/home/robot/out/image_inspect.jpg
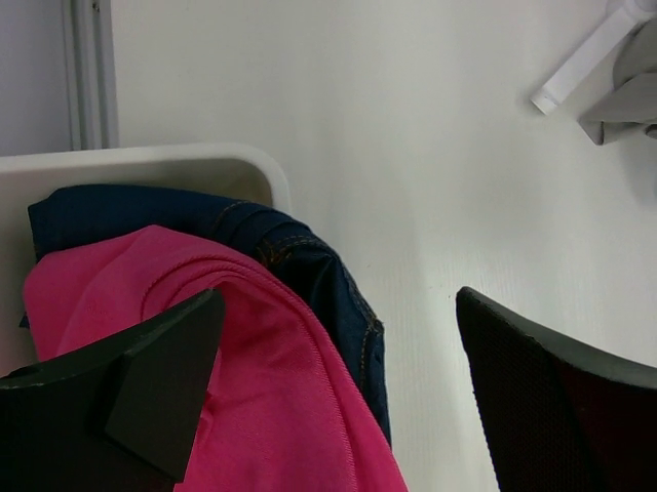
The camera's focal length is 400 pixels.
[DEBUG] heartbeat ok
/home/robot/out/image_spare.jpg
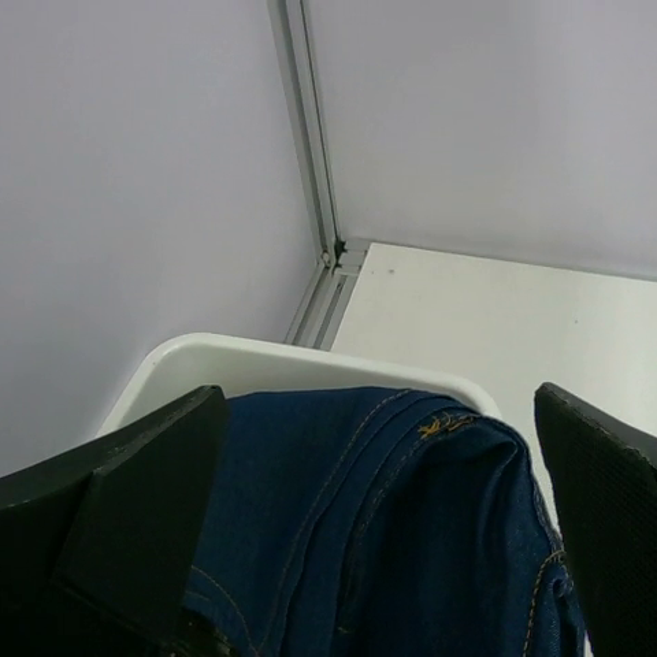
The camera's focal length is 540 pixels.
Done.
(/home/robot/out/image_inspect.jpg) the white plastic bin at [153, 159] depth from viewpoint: 0.284 m
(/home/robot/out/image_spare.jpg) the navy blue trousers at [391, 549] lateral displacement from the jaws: right 0.010 m
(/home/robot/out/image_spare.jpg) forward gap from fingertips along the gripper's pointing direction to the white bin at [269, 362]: 0.168 m
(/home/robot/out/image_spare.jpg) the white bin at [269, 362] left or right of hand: left
